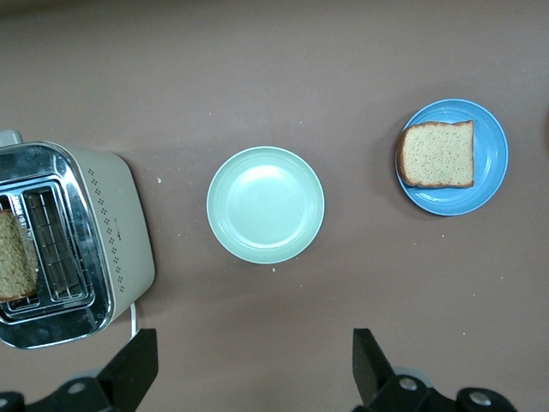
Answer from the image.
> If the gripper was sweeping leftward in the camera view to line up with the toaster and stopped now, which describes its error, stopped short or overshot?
stopped short
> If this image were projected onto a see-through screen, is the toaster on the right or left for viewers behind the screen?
right
